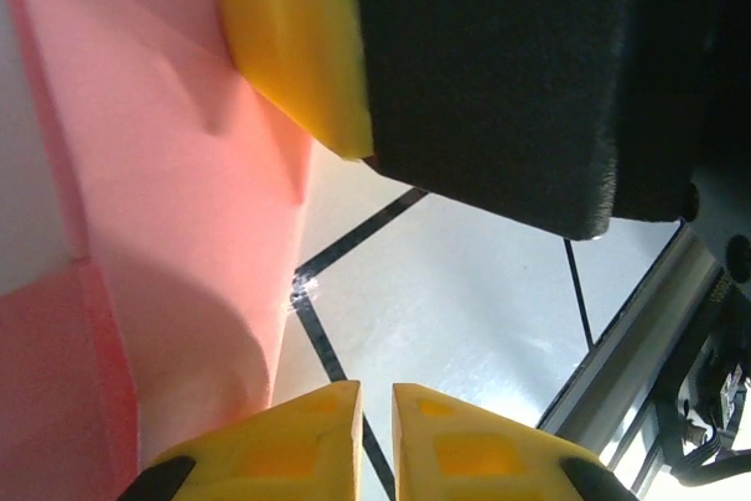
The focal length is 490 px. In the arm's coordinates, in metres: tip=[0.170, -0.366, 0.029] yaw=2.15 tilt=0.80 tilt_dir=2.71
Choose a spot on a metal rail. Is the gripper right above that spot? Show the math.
Metal rail: at (630, 347)
Going straight down, the gripper lands at: (315, 376)
Gap right in the picture ≈ 0.164 m
Gap up in the picture ≈ -0.029 m, ignoring height (the point only appears above the landing spot because of the viewpoint)
Picture right, in the arm's axes = (cos(yaw), sin(yaw)) = (cos(2.15), sin(2.15)) = (-0.547, 0.837)
Picture up, in the arm's axes = (-sin(yaw), cos(yaw)) = (-0.837, -0.547)
Move = gap right × picture right + gap up × picture up = 0.164 × (-0.547, 0.837) + (-0.029) × (-0.837, -0.547) = (-0.065, 0.153) m
Goal = tip + move = (0.170, -0.366) + (-0.065, 0.153) = (0.105, -0.213) m
Distance to move = √((-0.065)² + 0.153²) = 0.166 m
Lined up (within 0.02 m)? 0.166 ≥ 0.02, so no
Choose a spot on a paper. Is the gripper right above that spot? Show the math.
Paper: at (172, 175)
Going straight down, the gripper lands at: (315, 376)
Gap right in the picture ≈ -0.030 m
Gap up in the picture ≈ 0.044 m
Picture right, in the arm's axes = (cos(yaw), sin(yaw)) = (cos(2.15), sin(2.15)) = (-0.547, 0.837)
Picture up, in the arm's axes = (-sin(yaw), cos(yaw)) = (-0.837, -0.547)
Move = gap right × picture right + gap up × picture up = -0.030 × (-0.547, 0.837) + 0.044 × (-0.837, -0.547) = (-0.020, -0.049) m
Goal = tip + move = (0.170, -0.366) + (-0.020, -0.049) = (0.150, -0.415) m
Distance to move = √((-0.020)² + (-0.049)²) = 0.053 m
Lined up (within 0.02 m)? 0.053 ≥ 0.02, so no
